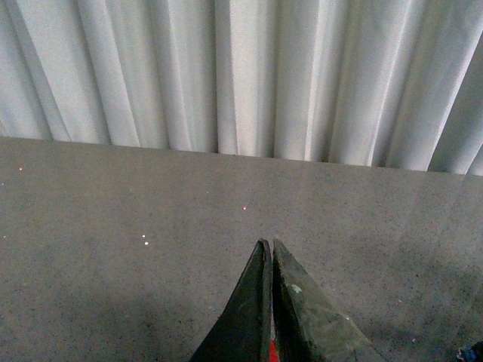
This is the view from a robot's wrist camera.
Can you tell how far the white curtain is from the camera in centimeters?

58.1 cm

